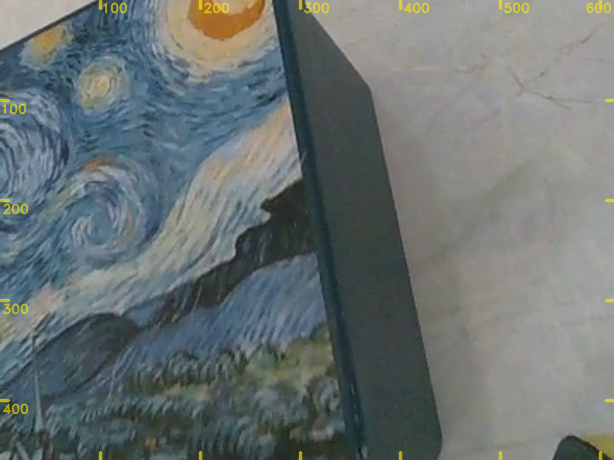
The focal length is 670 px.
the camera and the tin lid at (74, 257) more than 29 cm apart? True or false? false
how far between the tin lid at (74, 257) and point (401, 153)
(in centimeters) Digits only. 10.4
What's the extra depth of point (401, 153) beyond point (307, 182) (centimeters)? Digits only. 7.5
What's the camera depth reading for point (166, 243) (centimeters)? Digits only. 14.3
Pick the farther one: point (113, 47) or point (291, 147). point (113, 47)
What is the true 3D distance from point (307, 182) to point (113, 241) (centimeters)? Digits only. 4.8
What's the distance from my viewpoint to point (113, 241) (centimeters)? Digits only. 14.9
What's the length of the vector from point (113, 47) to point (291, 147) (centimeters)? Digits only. 5.8
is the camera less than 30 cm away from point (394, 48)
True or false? true
